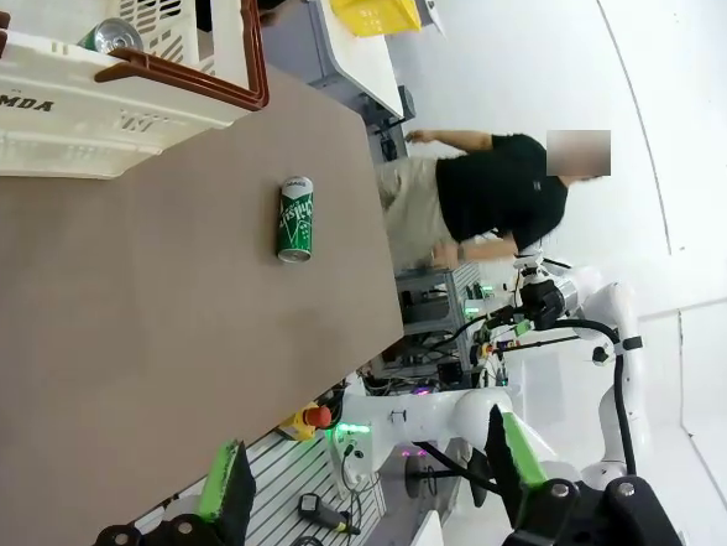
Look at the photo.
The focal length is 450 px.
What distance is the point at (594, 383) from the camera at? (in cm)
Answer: 347.1 centimeters
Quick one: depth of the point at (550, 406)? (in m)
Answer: 2.430 meters
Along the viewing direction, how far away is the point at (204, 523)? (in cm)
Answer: 8.9 centimeters
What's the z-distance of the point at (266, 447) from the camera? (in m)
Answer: 0.781 meters
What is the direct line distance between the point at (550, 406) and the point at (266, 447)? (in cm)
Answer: 214.5 centimeters
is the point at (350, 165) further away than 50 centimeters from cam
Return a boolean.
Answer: True
